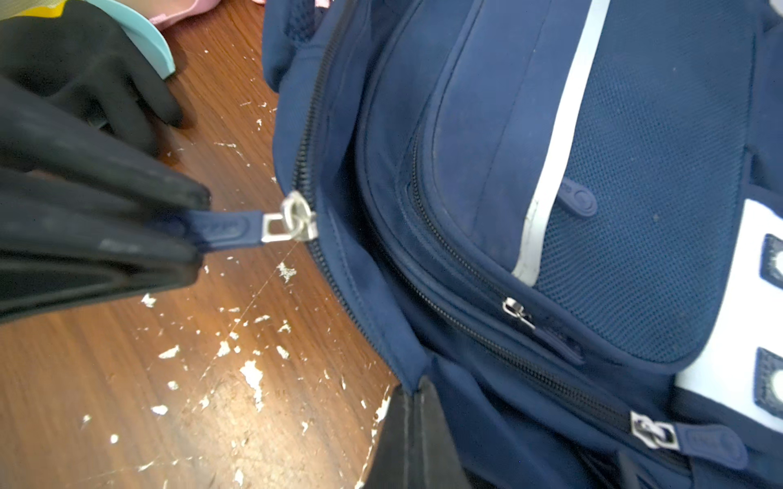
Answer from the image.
To avoid crossing, the arm entering from the image's right edge should take which object, the black glove at (71, 56) or the silver zipper slider at (512, 308)?
The silver zipper slider
Scanning the image from left to right, is the silver zipper slider at (512, 308) passed before the black glove at (71, 56)?
No
With equal real widths, which would appear wider in the image: the black glove at (71, 56) or the silver zipper slider at (512, 308)?
The silver zipper slider
